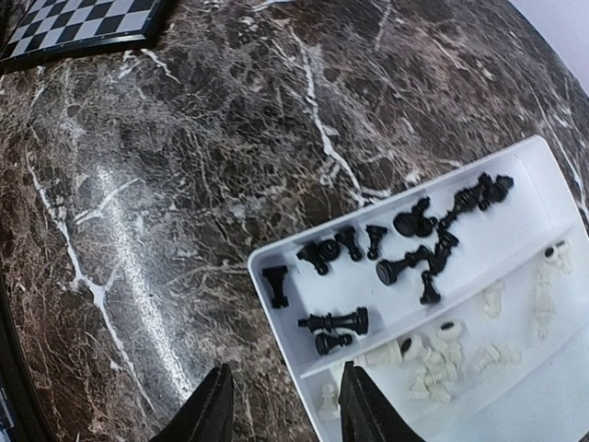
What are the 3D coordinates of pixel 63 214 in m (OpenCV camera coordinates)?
(-0.197, -0.007, 0.231)

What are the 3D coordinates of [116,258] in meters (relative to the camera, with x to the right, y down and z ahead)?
(-0.133, 0.029, 0.222)

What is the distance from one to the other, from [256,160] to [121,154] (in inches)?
4.69

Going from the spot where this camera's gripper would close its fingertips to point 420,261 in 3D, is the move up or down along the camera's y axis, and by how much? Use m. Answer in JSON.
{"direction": "up", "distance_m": 0.023}

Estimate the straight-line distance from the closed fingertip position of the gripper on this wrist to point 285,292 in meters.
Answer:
0.117

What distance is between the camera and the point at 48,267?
0.723 ft

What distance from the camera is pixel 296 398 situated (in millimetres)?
197

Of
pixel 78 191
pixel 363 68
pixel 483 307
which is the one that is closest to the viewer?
pixel 483 307

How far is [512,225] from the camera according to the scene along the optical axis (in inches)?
8.64

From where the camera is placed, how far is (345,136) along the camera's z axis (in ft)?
0.791

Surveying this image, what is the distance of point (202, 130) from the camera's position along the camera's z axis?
0.804ft

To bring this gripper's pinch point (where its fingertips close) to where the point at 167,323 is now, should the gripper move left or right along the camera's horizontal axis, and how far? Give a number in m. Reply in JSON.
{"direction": "left", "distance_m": 0.087}

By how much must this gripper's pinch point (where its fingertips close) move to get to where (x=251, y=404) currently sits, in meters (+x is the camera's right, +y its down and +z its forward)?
(-0.025, 0.077, 0.103)

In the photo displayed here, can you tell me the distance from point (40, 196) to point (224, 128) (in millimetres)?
191

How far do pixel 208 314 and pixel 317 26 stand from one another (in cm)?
27.9

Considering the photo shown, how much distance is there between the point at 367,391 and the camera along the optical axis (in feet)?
0.247

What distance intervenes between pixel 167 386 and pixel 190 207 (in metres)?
0.136

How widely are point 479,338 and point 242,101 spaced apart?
0.889ft

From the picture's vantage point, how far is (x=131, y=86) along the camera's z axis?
259mm

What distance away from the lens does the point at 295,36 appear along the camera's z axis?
26.8cm

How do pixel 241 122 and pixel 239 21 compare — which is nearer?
pixel 241 122

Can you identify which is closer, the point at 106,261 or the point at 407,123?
the point at 106,261

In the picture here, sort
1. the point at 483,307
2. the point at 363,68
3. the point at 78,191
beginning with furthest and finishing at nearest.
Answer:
the point at 363,68
the point at 78,191
the point at 483,307

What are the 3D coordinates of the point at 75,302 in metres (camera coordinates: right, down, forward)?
(-0.174, 0.066, 0.214)

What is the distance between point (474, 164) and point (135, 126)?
28.6 cm

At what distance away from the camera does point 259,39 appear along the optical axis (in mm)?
268

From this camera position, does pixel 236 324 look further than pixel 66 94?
No
